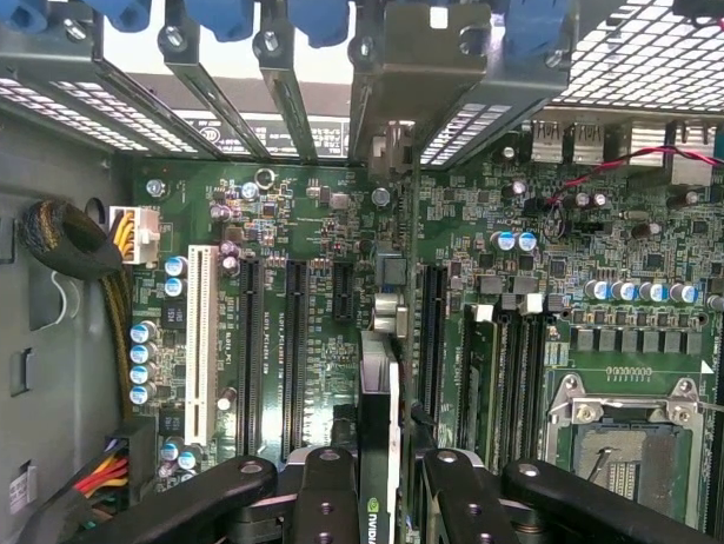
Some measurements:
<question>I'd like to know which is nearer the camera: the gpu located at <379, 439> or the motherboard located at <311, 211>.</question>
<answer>the gpu</answer>
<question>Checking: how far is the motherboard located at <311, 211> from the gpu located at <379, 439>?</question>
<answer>4.3 inches</answer>
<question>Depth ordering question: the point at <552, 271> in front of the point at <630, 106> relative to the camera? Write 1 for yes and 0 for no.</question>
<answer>0</answer>
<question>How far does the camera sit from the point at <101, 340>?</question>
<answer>7.6 inches</answer>
